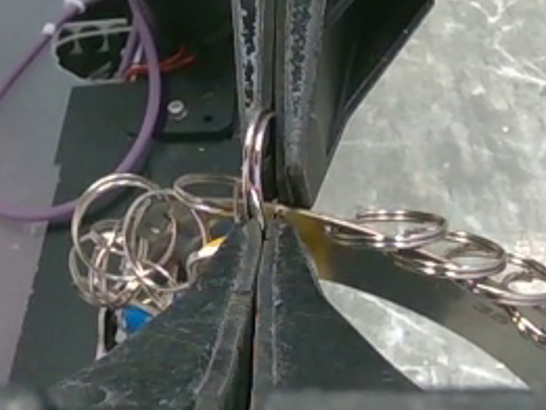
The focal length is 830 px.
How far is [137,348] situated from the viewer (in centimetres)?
9.1

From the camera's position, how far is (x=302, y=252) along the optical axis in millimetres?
127

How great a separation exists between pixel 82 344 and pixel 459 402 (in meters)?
0.438

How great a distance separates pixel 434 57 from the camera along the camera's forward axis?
53.4cm

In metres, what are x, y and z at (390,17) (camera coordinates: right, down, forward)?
(0.028, -0.045, 0.195)

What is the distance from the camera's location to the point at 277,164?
15.8cm

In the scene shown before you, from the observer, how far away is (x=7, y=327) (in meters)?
0.468

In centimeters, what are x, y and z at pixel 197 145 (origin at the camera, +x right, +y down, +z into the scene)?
(-4.7, -3.8, 51.9)

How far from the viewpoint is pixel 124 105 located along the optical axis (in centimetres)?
54.3

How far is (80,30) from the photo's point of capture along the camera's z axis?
584mm

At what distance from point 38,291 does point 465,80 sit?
0.290m

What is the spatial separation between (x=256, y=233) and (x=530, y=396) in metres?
0.103

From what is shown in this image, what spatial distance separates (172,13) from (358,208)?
175 millimetres

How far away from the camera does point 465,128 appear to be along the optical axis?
499 millimetres

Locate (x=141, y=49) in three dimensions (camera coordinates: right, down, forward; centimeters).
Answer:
(-9.0, -10.7, 55.8)

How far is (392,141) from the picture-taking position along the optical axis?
50.2cm

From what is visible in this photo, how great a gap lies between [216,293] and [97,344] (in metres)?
0.356
